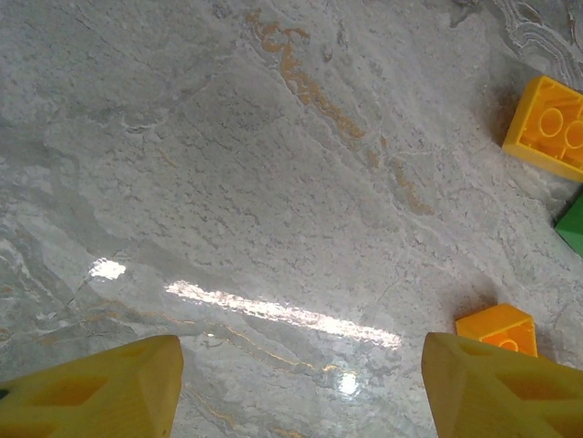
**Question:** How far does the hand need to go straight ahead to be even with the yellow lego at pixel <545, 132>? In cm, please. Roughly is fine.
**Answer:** 10

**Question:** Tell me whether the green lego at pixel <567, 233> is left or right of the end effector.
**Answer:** right

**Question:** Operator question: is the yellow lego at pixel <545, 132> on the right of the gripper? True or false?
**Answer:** True

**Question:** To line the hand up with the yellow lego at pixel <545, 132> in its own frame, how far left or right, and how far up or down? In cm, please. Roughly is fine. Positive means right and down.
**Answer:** 11, -4

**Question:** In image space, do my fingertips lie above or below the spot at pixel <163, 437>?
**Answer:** Above

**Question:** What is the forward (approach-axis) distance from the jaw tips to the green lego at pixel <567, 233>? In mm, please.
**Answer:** 99

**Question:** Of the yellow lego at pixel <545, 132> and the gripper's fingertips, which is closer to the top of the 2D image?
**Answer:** The yellow lego at pixel <545, 132>

